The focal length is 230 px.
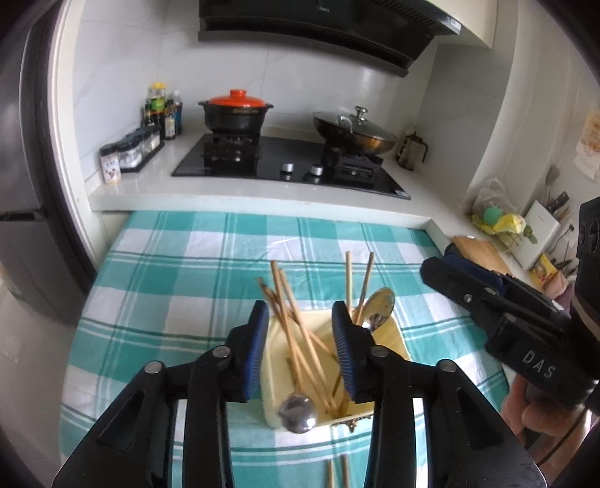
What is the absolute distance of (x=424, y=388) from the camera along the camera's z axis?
2.58 inches

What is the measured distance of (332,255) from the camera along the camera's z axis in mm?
520

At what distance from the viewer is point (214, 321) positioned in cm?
35.1

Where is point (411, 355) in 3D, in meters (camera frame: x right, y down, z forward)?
(0.211, 0.197, 0.360)

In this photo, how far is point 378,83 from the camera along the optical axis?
838 millimetres

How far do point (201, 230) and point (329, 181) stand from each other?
39.1 centimetres

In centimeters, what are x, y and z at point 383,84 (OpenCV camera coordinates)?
(40.5, -77.5, 84.0)

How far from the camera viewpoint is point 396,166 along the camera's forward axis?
0.992 m

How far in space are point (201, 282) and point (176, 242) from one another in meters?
0.130

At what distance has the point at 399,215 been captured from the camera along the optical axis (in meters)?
0.633

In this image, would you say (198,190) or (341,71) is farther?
(341,71)

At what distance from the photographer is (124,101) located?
495 mm

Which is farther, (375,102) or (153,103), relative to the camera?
(375,102)

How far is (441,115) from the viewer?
0.779 m

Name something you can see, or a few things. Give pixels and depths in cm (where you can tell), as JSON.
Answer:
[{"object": "orange-lidded clay pot", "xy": [236, 112], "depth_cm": 59.2}, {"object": "cream square holder", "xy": [394, 333], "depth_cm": 25.6}, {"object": "teal-and-white checked cloth", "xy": [195, 262], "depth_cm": 43.2}, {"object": "black gas hob", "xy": [284, 165], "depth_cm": 64.4}, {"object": "glass-lidded wok", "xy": [354, 129]}]

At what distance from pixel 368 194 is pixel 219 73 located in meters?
0.799

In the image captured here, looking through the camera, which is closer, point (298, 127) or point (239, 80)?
point (239, 80)

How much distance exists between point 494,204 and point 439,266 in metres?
0.827
